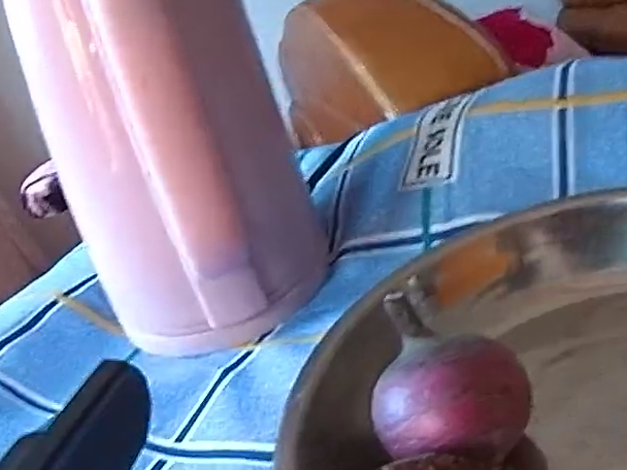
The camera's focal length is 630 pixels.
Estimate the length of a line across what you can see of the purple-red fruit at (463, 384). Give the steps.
True span ~ 4.8 cm
Opposite edges: (382, 374), (530, 393)
Span in pixels = sqrt((530 - 382)**2 + (393 - 374)**2) = 149 px
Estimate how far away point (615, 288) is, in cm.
27.3
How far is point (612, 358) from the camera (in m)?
0.238
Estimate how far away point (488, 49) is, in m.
1.229
